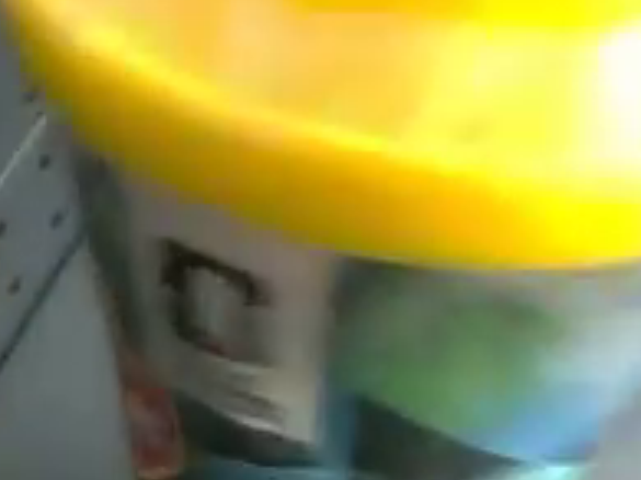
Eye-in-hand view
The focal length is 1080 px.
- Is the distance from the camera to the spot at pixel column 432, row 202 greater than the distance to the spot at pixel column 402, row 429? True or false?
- False.
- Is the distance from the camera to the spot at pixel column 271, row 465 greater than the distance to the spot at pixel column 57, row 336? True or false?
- False.
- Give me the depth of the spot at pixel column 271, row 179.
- 6.9 centimetres.
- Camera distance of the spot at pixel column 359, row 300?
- 7.6 centimetres.
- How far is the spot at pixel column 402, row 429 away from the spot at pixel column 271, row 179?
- 2.9 centimetres.
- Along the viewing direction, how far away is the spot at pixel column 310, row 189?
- 6.8 centimetres.
